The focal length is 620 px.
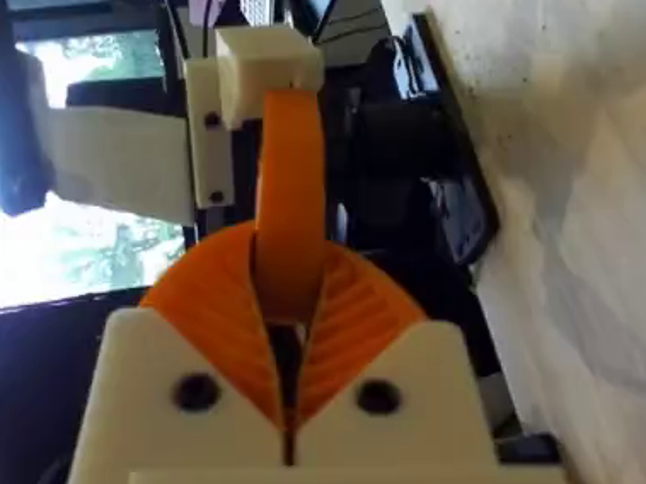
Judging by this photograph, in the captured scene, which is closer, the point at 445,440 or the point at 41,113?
the point at 445,440

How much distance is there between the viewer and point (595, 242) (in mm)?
328

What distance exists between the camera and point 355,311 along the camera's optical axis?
16.7 cm

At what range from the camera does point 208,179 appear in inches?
11.82

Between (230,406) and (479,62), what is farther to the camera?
(479,62)

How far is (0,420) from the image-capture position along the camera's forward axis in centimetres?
178.0

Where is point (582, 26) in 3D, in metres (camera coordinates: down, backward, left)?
(-0.104, -0.313, -0.124)

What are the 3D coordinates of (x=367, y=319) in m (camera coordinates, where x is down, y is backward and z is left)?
(0.020, -0.165, -0.011)

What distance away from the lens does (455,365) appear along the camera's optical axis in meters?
0.15

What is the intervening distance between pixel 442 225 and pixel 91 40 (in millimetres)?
2911

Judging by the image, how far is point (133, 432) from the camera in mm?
125

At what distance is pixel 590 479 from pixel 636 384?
0.272 ft

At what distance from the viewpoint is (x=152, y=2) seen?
7.004ft

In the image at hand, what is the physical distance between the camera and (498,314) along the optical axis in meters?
0.45

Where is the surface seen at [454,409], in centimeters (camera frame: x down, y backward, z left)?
(3.7, -14.0, -2.9)

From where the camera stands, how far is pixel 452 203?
47.7 cm

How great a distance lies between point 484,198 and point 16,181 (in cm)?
29.7

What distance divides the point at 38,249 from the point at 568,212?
8.040 ft

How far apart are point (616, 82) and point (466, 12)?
0.16 meters

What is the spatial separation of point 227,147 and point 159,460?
0.19 m

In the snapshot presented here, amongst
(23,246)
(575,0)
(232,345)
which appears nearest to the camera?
(232,345)

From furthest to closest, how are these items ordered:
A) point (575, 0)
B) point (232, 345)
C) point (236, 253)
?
point (575, 0) → point (236, 253) → point (232, 345)

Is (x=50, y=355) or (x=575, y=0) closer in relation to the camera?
(x=575, y=0)
